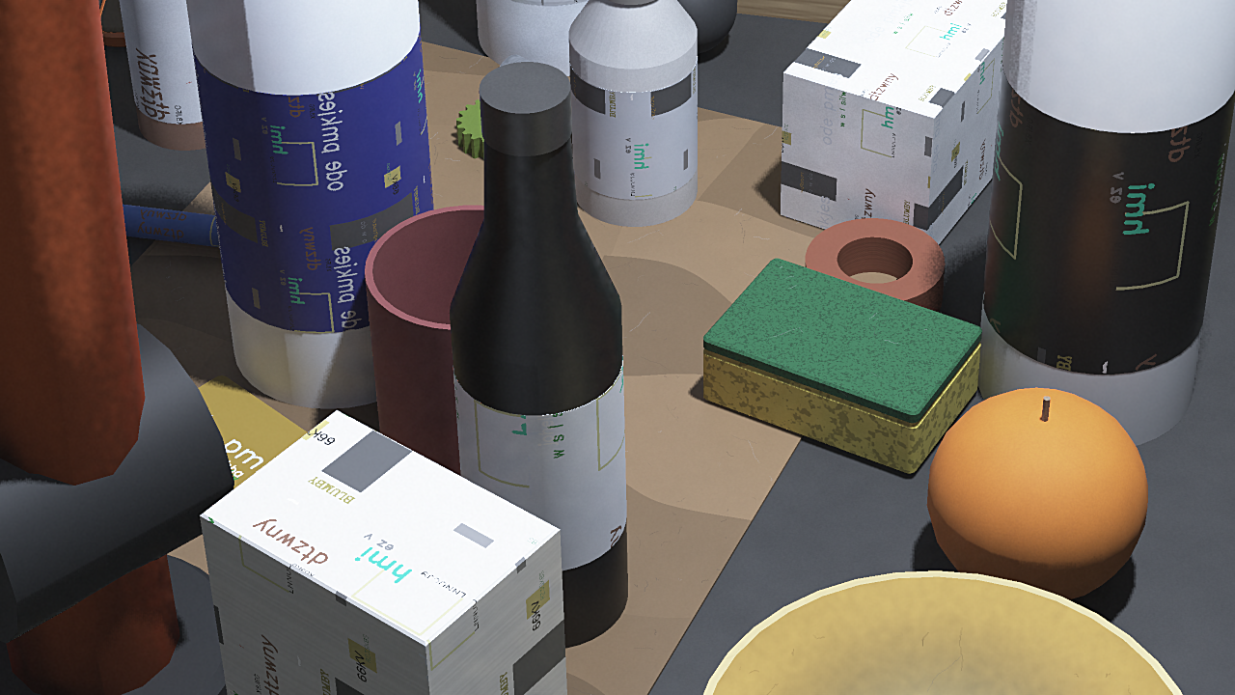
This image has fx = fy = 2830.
> Which is the more distant of the sponge near (841,364) and the surface at (465,70)?
a: the sponge near (841,364)
b: the surface at (465,70)
b
> What's the camera's distance to the bottle near (543,347)?
a: 96.1 cm
b: 161.8 cm
c: 57.0 cm
d: 33.9 cm
a
> How far from the camera would you say the box near (893,114) is?
a: 118.7 cm
b: 41.7 cm
c: 70.4 cm
d: 200.2 cm
a
> Check if the surface at (85,469) is closer to camera than the surface at (855,510).
a: No
b: Yes
b
> Could you check which is nearer to the camera, the surface at (32,347) or the surface at (1089,280)?
a: the surface at (32,347)
b: the surface at (1089,280)
a
> Let me know the depth of the surface at (755,692).
a: 58.9 cm
b: 97.6 cm
b
